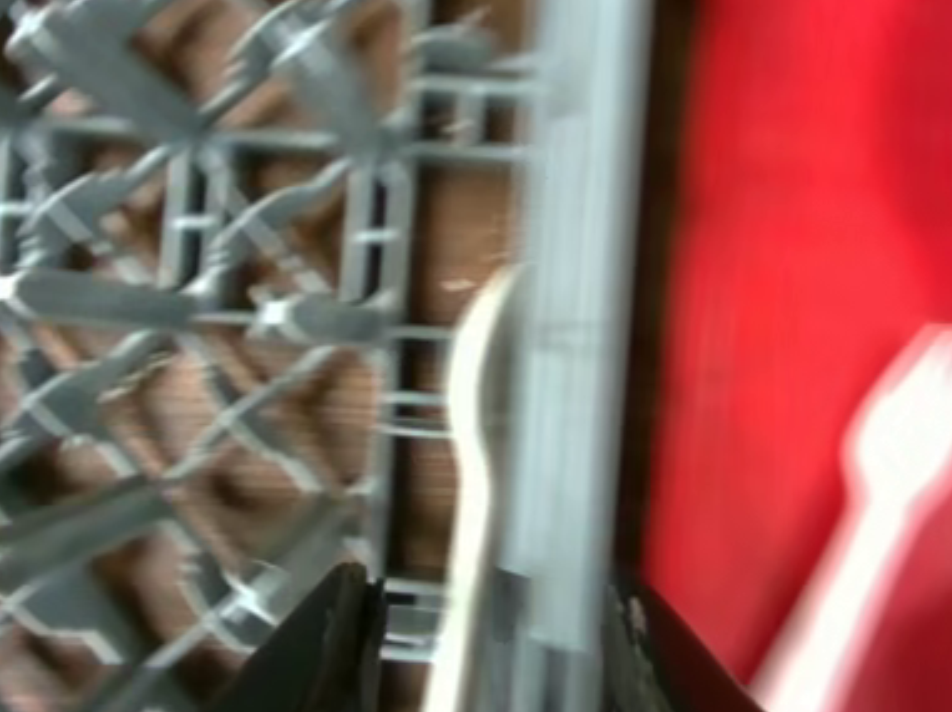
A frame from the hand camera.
Say whether the white plastic fork at <930, 399> is less than 46 cm from the pincer tips.
Yes
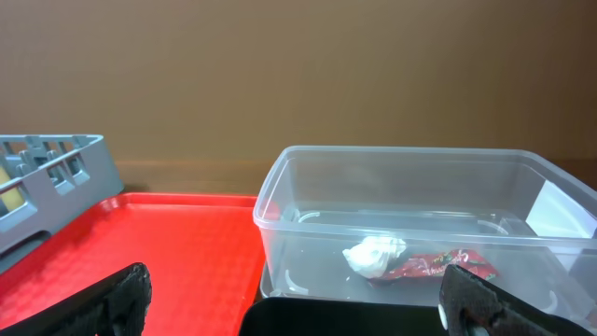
Say whether the white tissue is less than 50 cm from the pincer tips.
Yes
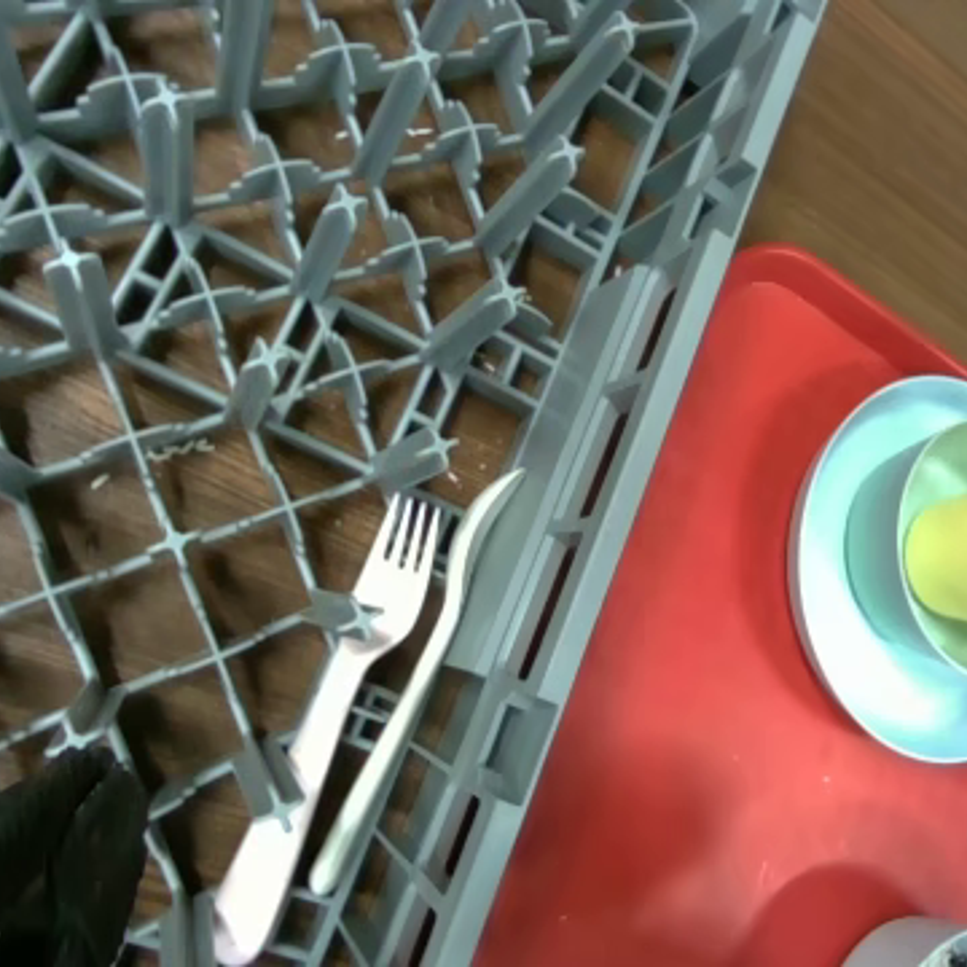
Say whether the pale blue plate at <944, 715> is less than 20 cm from the pincer tips.
No
